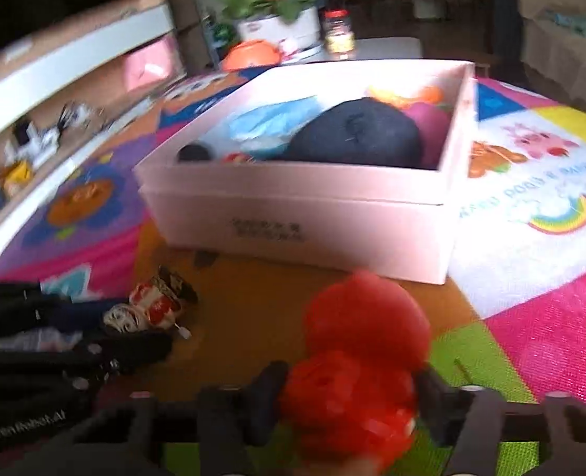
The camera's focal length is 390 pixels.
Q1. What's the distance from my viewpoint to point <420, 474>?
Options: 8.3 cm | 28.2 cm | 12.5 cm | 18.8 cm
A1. 12.5 cm

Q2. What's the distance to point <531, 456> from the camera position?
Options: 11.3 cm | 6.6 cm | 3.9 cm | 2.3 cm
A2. 11.3 cm

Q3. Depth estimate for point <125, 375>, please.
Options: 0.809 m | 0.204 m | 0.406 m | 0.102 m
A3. 0.204 m

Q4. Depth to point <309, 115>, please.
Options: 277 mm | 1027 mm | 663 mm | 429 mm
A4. 277 mm

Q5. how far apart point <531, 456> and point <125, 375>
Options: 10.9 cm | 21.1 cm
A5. 21.1 cm

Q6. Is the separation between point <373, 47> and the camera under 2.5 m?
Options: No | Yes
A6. Yes

